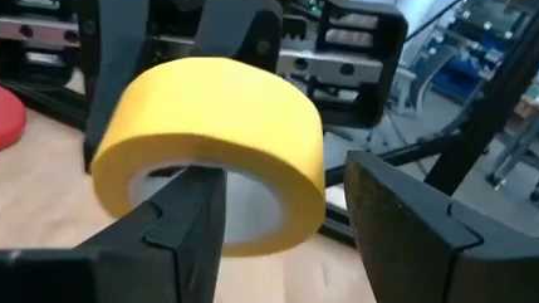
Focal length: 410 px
Aligning the TCP with the yellow tape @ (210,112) requires a shift to the left.
The TCP, moving up or down in the tool frame to center on the yellow tape, needs to go 2.0 centimeters up.
